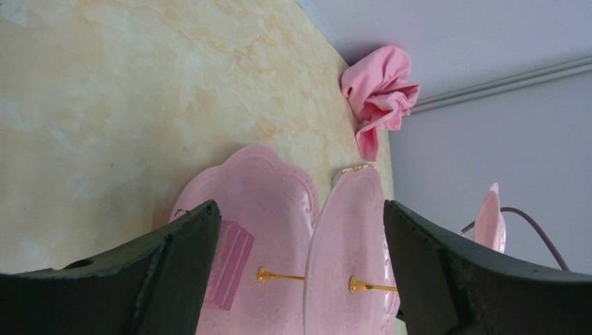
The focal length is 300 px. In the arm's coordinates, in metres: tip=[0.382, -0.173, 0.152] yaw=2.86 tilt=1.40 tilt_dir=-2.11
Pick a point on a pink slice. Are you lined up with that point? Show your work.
Pink slice: pixel (227, 265)
Where the gripper would land if lowered straight down: (148, 233)
Error right in the image ≈ 0.055 m
Error up in the image ≈ -0.020 m
Image right, in the arm's axes = (cos(yaw), sin(yaw)) = (cos(2.86), sin(2.86)) = (-0.961, 0.278)
Image up, in the arm's axes = (-sin(yaw), cos(yaw)) = (-0.278, -0.961)
Move = error right · image right + error up · image up = 0.055 · (-0.961, 0.278) + (-0.020) · (-0.278, -0.961) = (-0.047, 0.035) m
Target = tip + move = (0.382, -0.173) + (-0.047, 0.035) = (0.335, -0.138) m
Length of the move = √((-0.047)² + 0.035²) = 0.059 m
Lined up (within 0.02 m)? 0.059 ≥ 0.02, so no
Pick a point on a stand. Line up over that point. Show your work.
Stand: pixel (272, 209)
Where the gripper would land if lowered straight down: (148, 233)
Error right in the image ≈ 0.137 m
Error up in the image ≈ 0.047 m
Image right, in the arm's axes = (cos(yaw), sin(yaw)) = (cos(2.86), sin(2.86)) = (-0.961, 0.278)
Image up, in the arm's axes = (-sin(yaw), cos(yaw)) = (-0.278, -0.961)
Move = error right · image right + error up · image up = 0.137 · (-0.961, 0.278) + 0.047 · (-0.278, -0.961) = (-0.145, -0.007) m
Target = tip + move = (0.382, -0.173) + (-0.145, -0.007) = (0.237, -0.180) m
Length of the move = √((-0.145)² + (-0.007)²) = 0.145 m
Lined up to begin with (within 0.02 m)? 0.145 ≥ 0.02, so no
